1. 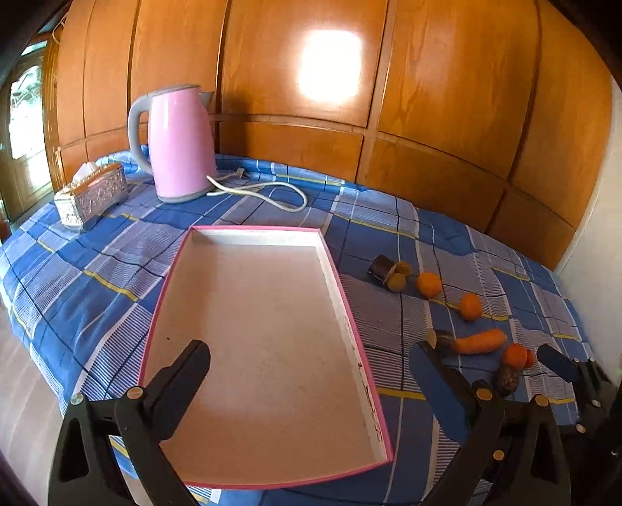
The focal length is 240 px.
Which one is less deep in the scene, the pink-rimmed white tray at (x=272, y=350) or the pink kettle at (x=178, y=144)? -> the pink-rimmed white tray
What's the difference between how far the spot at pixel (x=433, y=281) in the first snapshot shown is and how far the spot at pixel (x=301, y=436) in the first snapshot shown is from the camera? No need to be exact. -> 14 cm
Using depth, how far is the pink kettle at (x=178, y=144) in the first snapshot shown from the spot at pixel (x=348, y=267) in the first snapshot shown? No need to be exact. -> 38 cm
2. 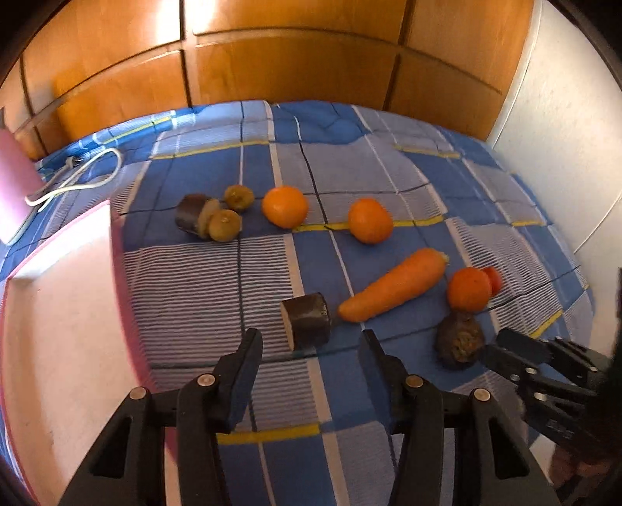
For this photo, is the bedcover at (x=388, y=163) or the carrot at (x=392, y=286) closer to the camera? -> the carrot
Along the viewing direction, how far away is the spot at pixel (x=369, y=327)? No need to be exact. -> 16 cm
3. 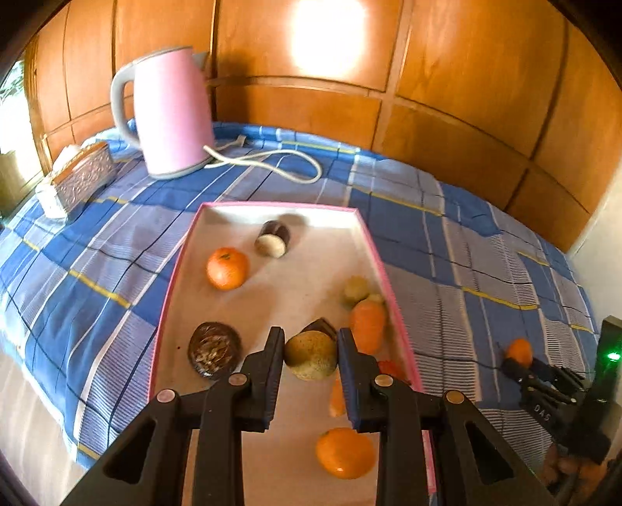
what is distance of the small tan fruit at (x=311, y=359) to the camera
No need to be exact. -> 10 cm
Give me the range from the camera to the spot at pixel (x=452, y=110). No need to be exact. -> 34 cm
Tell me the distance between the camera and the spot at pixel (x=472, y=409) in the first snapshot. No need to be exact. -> 6 cm
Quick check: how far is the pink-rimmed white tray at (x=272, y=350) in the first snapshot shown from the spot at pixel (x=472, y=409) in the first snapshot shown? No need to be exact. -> 19 cm
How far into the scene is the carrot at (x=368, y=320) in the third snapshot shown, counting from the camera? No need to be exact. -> 18 cm
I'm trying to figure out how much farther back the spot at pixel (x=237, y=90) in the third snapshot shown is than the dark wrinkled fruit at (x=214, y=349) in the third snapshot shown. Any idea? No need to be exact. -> 25 cm
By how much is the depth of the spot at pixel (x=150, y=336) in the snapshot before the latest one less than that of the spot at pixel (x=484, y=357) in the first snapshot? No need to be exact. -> 10 cm
